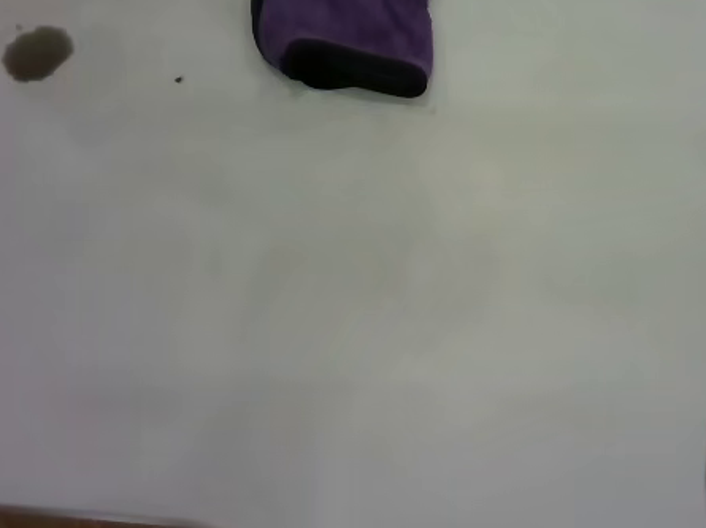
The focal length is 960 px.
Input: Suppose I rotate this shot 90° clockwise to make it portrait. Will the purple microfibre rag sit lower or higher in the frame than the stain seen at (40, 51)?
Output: Lower
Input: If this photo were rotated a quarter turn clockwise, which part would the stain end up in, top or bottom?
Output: Top
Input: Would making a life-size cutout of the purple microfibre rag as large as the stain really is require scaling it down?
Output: Yes
